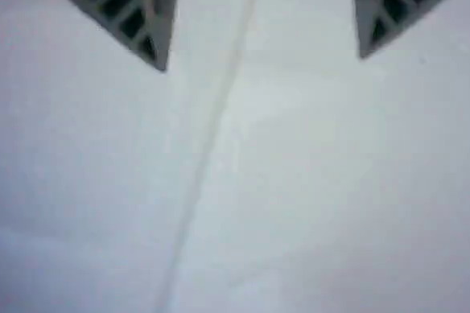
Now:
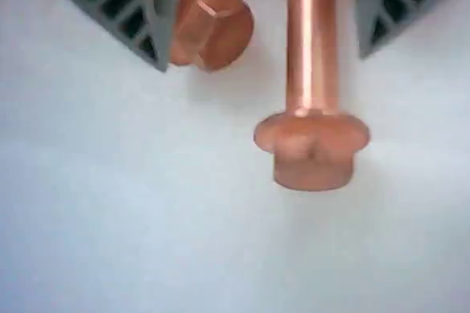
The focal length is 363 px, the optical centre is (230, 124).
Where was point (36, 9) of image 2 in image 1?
out of view
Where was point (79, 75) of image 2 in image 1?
out of view
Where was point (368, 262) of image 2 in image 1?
out of view
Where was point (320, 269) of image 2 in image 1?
out of view
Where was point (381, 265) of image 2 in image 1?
out of view
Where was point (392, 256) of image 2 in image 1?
out of view
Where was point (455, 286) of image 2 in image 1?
out of view
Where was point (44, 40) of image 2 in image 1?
out of view
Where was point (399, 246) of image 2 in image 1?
out of view
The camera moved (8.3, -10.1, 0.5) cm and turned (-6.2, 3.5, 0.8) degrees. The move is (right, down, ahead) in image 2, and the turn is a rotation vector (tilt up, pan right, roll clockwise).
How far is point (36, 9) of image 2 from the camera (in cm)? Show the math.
Same point in image 1: out of view, so can't triangulate
Depth ≈ 15.0 cm
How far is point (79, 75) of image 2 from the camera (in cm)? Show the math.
Same point in image 1: out of view, so can't triangulate
Depth ≈ 15.9 cm
